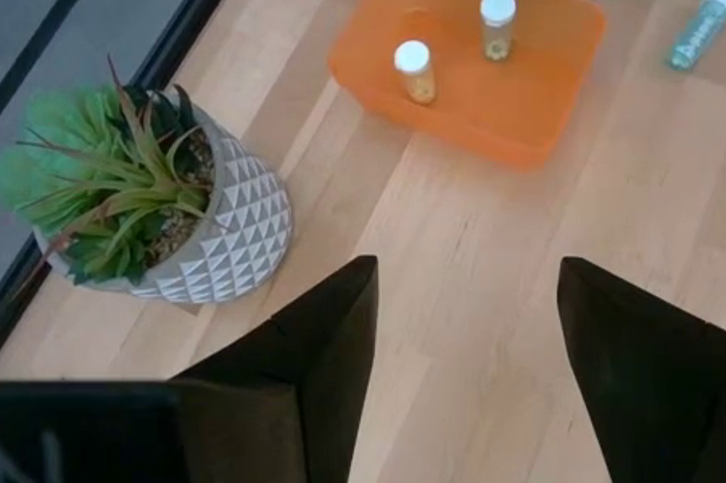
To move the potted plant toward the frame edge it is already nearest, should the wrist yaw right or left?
Right.

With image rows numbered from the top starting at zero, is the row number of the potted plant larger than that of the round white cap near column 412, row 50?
Yes.

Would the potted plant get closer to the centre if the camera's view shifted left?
Yes.

